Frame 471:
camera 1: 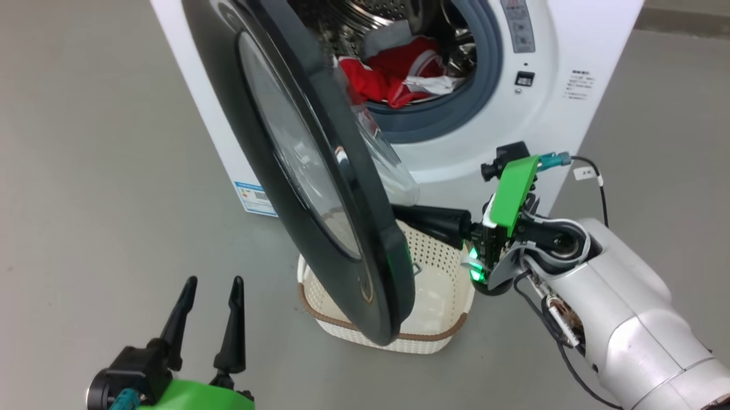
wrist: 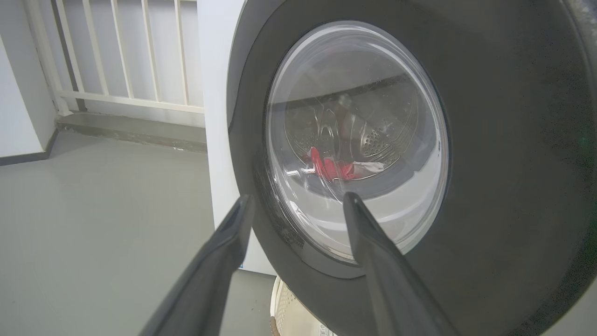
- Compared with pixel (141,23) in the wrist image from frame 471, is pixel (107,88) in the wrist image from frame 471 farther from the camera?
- Yes
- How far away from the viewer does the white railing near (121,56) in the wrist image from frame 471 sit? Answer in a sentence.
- The scene depth at the white railing near (121,56) in the wrist image from frame 471 is 1203 mm.
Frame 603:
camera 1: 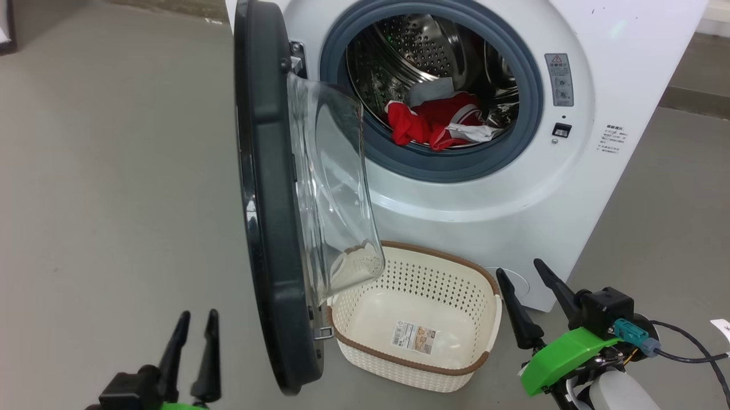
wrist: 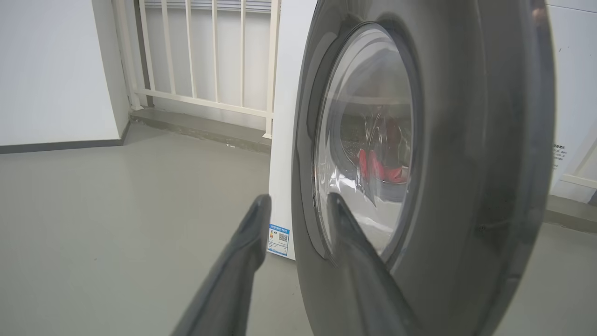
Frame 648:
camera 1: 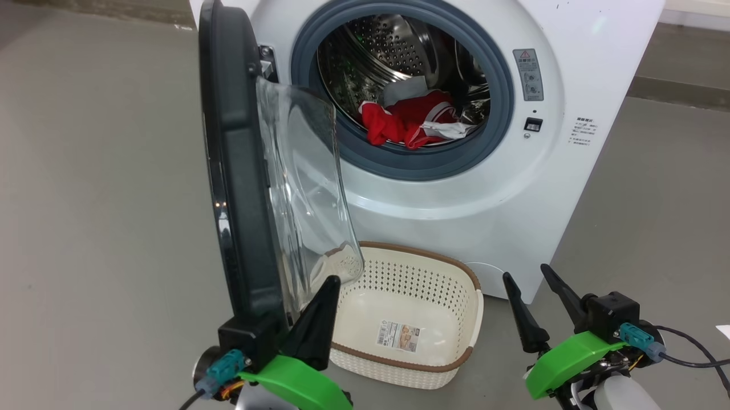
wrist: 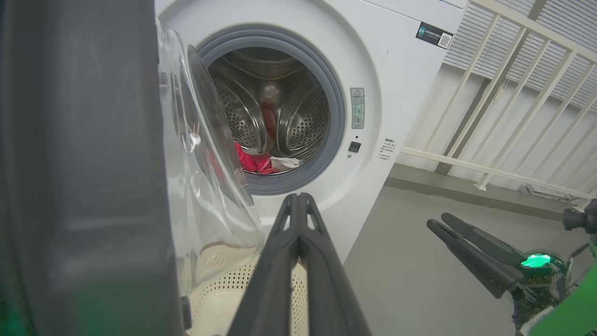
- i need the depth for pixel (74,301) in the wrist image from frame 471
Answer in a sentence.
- Pixel (74,301) in the wrist image from frame 471 sits 563 mm from the camera.
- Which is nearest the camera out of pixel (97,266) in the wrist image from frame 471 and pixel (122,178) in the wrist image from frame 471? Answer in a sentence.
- Between pixel (97,266) in the wrist image from frame 471 and pixel (122,178) in the wrist image from frame 471, the one that comes first in depth is pixel (97,266) in the wrist image from frame 471.
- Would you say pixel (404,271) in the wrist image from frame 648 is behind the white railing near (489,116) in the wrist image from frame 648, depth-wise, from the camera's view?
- No
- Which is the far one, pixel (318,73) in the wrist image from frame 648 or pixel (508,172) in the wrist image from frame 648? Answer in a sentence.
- Of pixel (318,73) in the wrist image from frame 648 and pixel (508,172) in the wrist image from frame 648, the camera is farther from pixel (508,172) in the wrist image from frame 648.
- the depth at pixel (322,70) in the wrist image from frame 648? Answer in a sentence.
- The distance from the camera to pixel (322,70) in the wrist image from frame 648 comes out to 414 mm.
